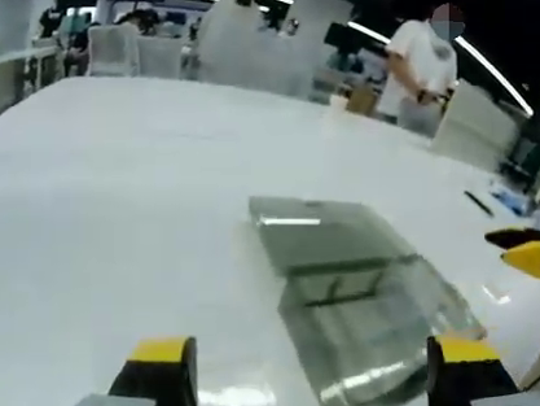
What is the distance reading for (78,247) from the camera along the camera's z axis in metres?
0.225

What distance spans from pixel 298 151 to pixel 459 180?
609 mm

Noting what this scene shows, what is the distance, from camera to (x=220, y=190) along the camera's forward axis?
369mm

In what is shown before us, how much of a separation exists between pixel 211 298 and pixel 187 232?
0.289ft

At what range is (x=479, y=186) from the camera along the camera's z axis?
0.835m

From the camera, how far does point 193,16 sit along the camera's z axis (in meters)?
4.231

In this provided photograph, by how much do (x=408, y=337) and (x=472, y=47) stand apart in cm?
523.3

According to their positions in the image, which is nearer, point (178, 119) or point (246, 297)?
point (246, 297)

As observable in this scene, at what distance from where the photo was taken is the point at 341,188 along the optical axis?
1.523 feet

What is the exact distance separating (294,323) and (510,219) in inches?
33.24

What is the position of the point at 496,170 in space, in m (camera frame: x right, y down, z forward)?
(1.356, -0.228, 1.248)

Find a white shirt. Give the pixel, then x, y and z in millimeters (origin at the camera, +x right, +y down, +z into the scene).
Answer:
[425,62], at (891, -867, 1307)

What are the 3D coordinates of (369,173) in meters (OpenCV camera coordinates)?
(0.215, -0.067, 0.569)

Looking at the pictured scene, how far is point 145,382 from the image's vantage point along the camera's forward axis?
0.067 metres

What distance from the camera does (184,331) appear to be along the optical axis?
0.617 ft

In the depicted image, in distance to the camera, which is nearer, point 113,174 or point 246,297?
point 246,297

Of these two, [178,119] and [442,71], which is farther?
[442,71]

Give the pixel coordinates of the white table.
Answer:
[65, 217]

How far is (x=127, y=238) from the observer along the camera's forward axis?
0.836 feet
